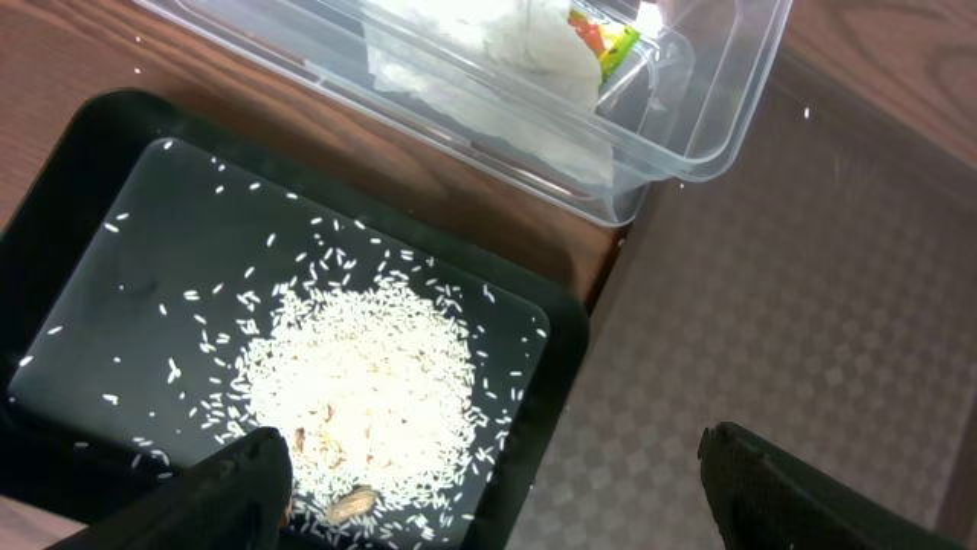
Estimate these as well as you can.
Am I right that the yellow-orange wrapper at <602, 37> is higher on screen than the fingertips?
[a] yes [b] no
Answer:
a
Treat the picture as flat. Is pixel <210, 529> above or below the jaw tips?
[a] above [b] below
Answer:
b
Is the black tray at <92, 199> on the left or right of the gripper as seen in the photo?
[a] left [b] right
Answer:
a
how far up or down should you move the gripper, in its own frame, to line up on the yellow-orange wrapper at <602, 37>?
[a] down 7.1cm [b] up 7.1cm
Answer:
b
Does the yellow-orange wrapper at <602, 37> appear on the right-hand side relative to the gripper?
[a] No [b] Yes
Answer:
b
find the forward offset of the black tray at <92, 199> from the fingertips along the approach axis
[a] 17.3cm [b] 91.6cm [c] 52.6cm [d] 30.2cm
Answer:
a
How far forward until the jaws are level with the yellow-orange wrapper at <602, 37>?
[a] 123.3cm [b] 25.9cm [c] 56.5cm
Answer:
b
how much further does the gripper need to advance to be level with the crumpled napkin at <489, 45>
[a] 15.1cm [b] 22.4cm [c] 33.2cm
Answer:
b
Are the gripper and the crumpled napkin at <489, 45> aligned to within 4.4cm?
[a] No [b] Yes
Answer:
a
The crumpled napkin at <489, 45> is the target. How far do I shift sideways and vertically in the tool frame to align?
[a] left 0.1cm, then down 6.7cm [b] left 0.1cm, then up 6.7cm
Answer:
b
